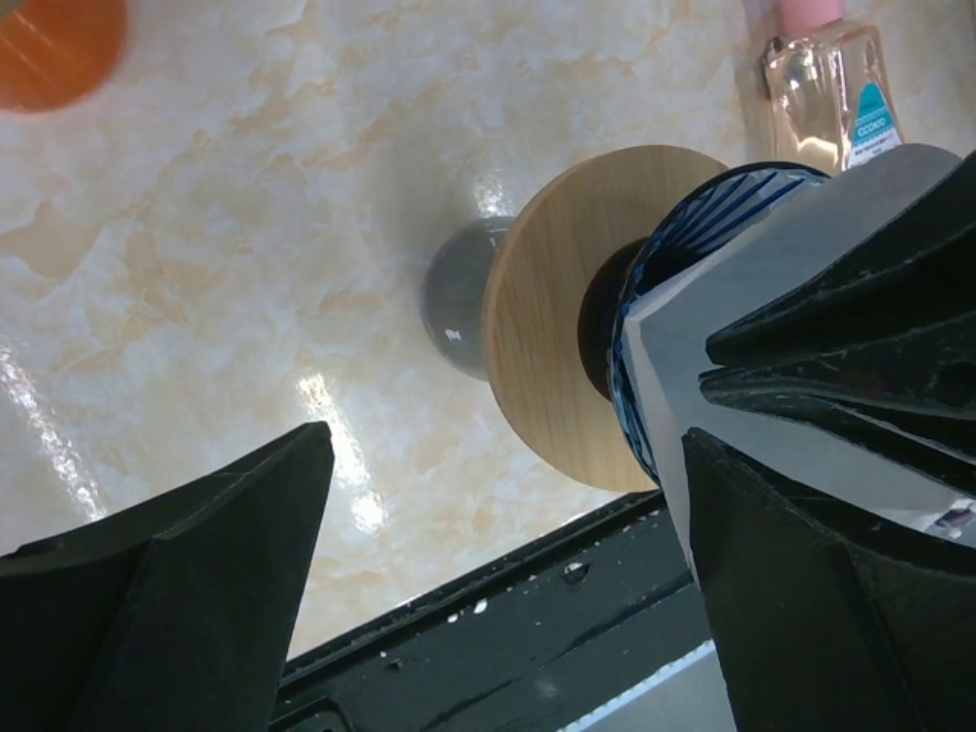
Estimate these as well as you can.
Query: fingertips to the round wooden disc, forward component along the gripper's axis only? A rough figure will do. Tell me briefly.
Result: About 8 centimetres.
Query: Tell me which way, left or right, the TCP should go for the round wooden disc. Tell me briefly.
Result: Pretty sure it's right.
